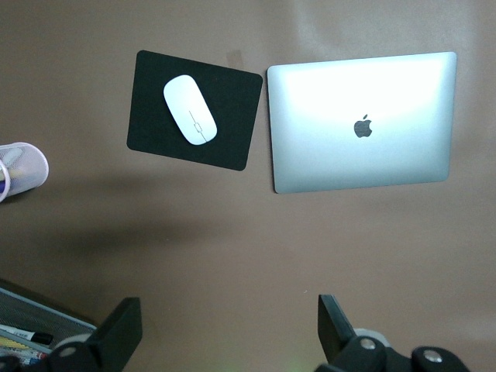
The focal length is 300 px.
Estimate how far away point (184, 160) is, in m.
0.517
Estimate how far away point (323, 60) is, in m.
0.478
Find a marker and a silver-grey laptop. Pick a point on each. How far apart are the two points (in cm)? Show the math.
Marker: pixel (39, 337), depth: about 54.9 cm
Silver-grey laptop: pixel (357, 123), depth: about 49.7 cm
Difference across the image: about 68.4 cm
Depth difference = 54.9 - 49.7 = 5.2 cm
Total distance = sqrt(difference across the image^2 + depth difference^2) = sqrt(68.4^2 + 5.2^2) = 68.6 cm
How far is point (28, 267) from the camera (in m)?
0.567
